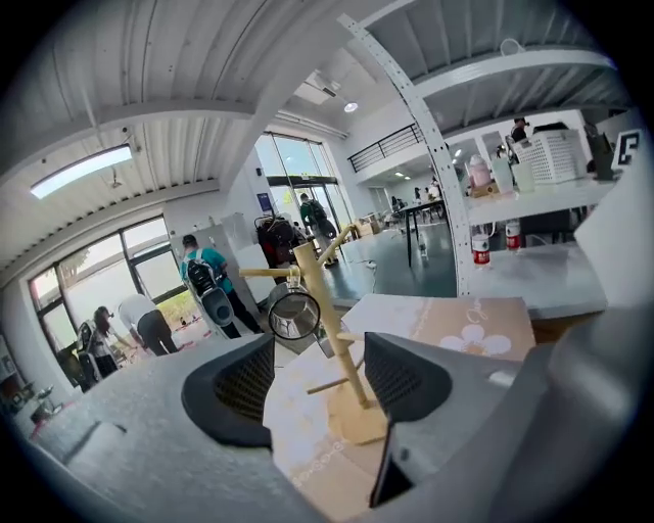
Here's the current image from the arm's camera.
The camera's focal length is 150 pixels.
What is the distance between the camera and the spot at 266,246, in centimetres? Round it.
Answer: 311 centimetres
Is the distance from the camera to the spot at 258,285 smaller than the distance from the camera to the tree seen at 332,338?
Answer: No
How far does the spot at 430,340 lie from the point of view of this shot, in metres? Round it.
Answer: 0.33 metres
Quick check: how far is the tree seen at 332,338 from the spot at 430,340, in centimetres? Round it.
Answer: 32 centimetres
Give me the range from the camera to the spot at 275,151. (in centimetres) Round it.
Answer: 401 centimetres
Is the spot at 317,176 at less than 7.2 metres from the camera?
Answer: Yes
